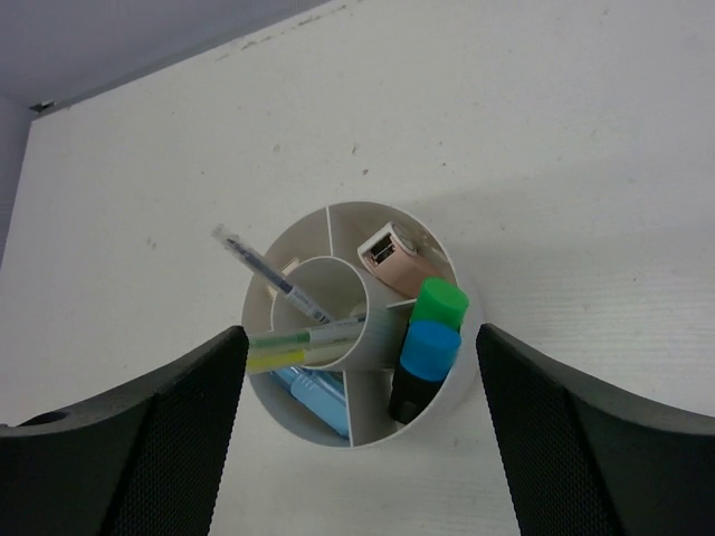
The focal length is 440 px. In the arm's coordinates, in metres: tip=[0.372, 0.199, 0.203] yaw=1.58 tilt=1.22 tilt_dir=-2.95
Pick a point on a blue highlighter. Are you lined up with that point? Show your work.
Blue highlighter: pixel (430, 348)
Spot straight below the gripper: (436, 353)
Gap right in the picture ≈ -0.003 m
Gap up in the picture ≈ 0.002 m
Picture right, in the arm's axes = (cos(yaw), sin(yaw)) = (cos(1.58), sin(1.58)) = (-0.009, 1.000)
Picture up, in the arm's axes = (-sin(yaw), cos(yaw)) = (-1.000, -0.009)
Move = gap right × picture right + gap up × picture up = -0.003 × (-0.009, 1.000) + 0.002 × (-1.000, -0.009) = (-0.002, -0.003) m
New position = tip + move = (0.372, 0.199) + (-0.002, -0.003) = (0.370, 0.196) m
Distance to move = √((-0.002)² + (-0.003)²) = 0.004 m
Lined up (within 0.02 m)? 0.004 < 0.02, so yes
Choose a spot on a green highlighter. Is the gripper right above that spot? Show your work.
Green highlighter: pixel (442, 304)
Spot straight below the gripper: (436, 353)
Gap right in the picture ≈ 0.004 m
Gap up in the picture ≈ 0.024 m
Picture right, in the arm's axes = (cos(yaw), sin(yaw)) = (cos(1.58), sin(1.58)) = (-0.009, 1.000)
Picture up, in the arm's axes = (-sin(yaw), cos(yaw)) = (-1.000, -0.009)
Move = gap right × picture right + gap up × picture up = 0.004 × (-0.009, 1.000) + 0.024 × (-1.000, -0.009) = (-0.024, 0.004) m
New position = tip + move = (0.372, 0.199) + (-0.024, 0.004) = (0.348, 0.203) m
Distance to move = √((-0.024)² + 0.004²) = 0.024 m
Lined up (within 0.02 m)? 0.024 ≥ 0.02, so no
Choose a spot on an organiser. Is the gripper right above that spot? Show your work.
Organiser: pixel (331, 235)
Spot straight below the gripper: (436, 353)
Gap right in the picture ≈ -0.066 m
Gap up in the picture ≈ 0.078 m
Picture right, in the arm's axes = (cos(yaw), sin(yaw)) = (cos(1.58), sin(1.58)) = (-0.009, 1.000)
Picture up, in the arm's axes = (-sin(yaw), cos(yaw)) = (-1.000, -0.009)
Move = gap right × picture right + gap up × picture up = -0.066 × (-0.009, 1.000) + 0.078 × (-1.000, -0.009) = (-0.077, -0.067) m
New position = tip + move = (0.372, 0.199) + (-0.077, -0.067) = (0.295, 0.132) m
Distance to move = √((-0.077)² + (-0.067)²) = 0.102 m
Lined up (within 0.02 m)? 0.102 ≥ 0.02, so no
